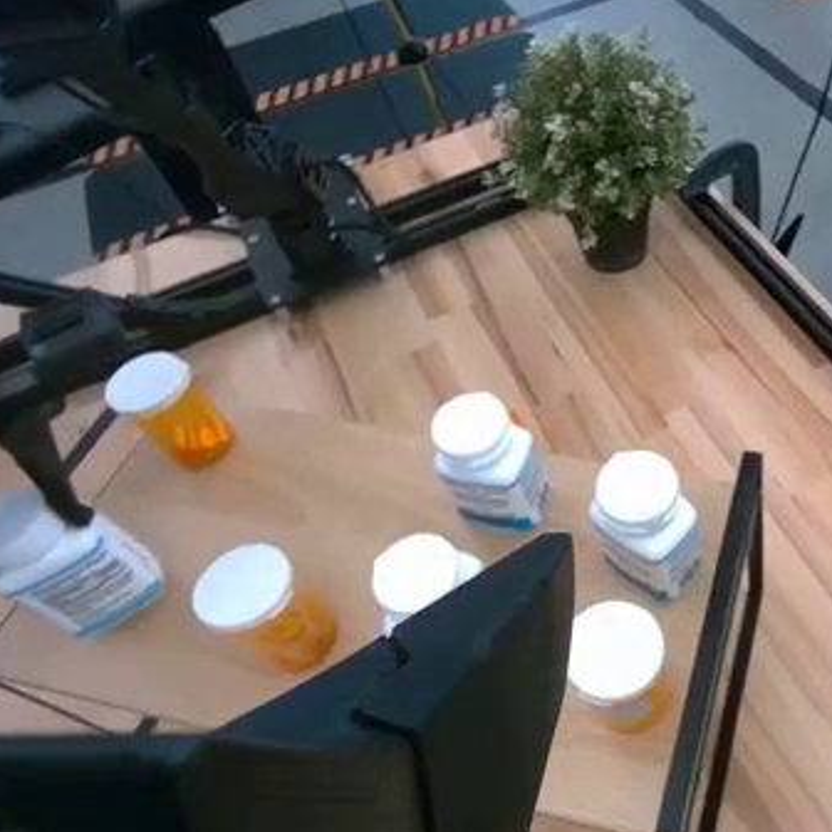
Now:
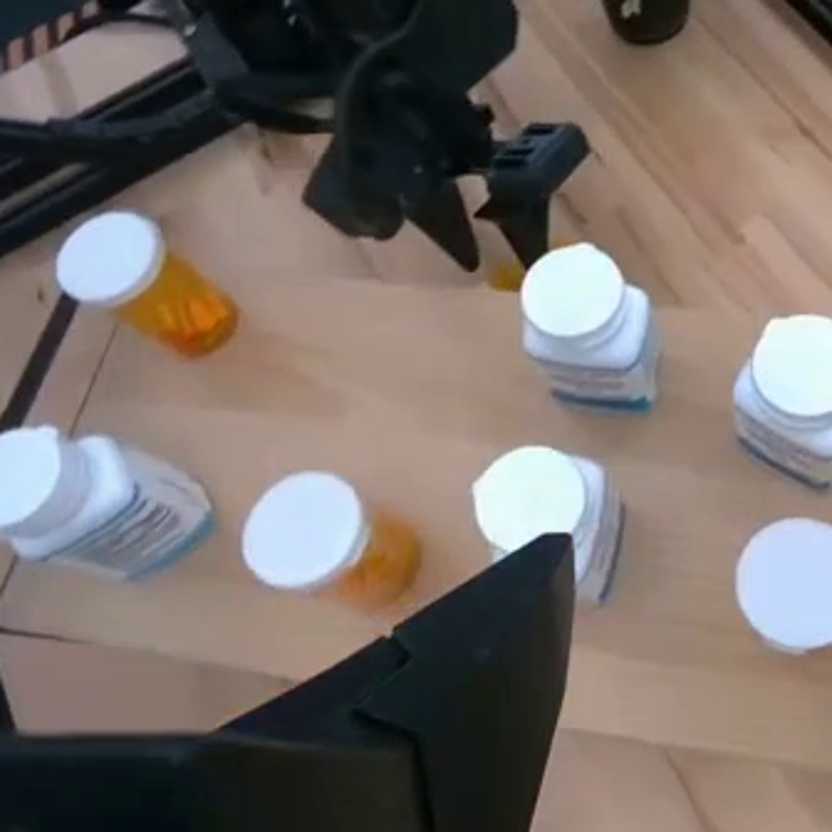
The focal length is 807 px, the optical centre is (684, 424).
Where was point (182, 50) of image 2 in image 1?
[243, 253]
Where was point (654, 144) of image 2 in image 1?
[605, 347]
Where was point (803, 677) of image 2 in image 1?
[625, 752]
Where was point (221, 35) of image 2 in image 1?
[275, 243]
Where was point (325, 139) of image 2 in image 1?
[341, 325]
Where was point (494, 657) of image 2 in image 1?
on the gripper
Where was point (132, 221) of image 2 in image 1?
[171, 360]
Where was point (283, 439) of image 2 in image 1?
[246, 535]
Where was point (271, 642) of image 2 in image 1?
[196, 696]
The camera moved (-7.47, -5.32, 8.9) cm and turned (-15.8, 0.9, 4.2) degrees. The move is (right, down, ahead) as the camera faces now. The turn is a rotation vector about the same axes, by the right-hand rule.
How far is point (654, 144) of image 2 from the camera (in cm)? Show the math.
Same point in image 1: (605, 347)
Lens distortion: small
With the camera's turn undone = (605, 347) rotated by (15.8, -0.9, -4.2) degrees = (572, 117)
Parallax in x = 572 - 654 = -82 px
Pixels from centre = 572 - 684 = -112 px
Depth = (focal length * move right - pixels from centre * move ahead) / parallax = (807 * (-7.47) - (-112) * 8.9) / (-82) = (-6028.29 - (-996.8)) / (-82) = -5031.49 / (-82) = 61.4 cm
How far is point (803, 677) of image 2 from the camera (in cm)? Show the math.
Same point in image 1: (625, 752)
Lens distortion: small
With the camera's turn undone = (625, 752) rotated by (15.8, -0.9, -4.2) degrees = (631, 517)
Parallax in x = 631 - 803 = -172 px
Pixels from centre = 631 - 684 = -53 px
Depth = (focal length * move right - pixels from centre * move ahead) / parallax = (807 * (-7.47) - (-53) * 8.9) / (-172) = (-6028.29 - (-471.7)) / (-172) = -5556.59 / (-172) = 32.3 cm
